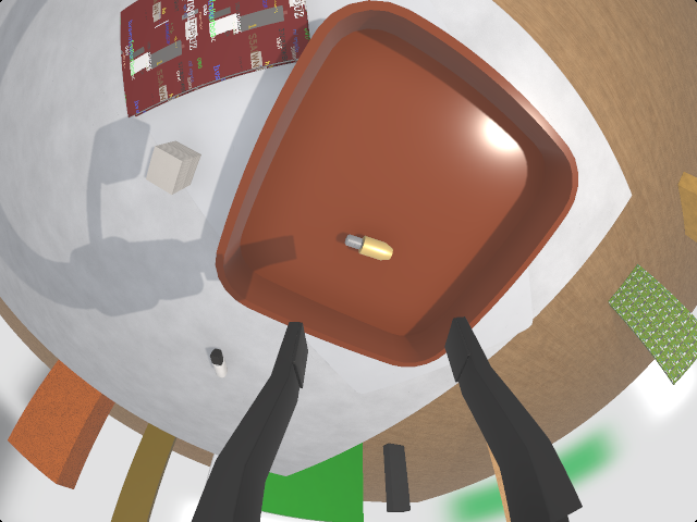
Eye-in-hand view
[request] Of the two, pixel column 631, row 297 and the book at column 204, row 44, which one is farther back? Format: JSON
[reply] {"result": "pixel column 631, row 297"}
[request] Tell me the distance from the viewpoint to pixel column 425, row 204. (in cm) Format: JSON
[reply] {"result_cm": 21.5}
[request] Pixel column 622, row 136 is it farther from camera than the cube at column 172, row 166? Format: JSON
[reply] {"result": true}
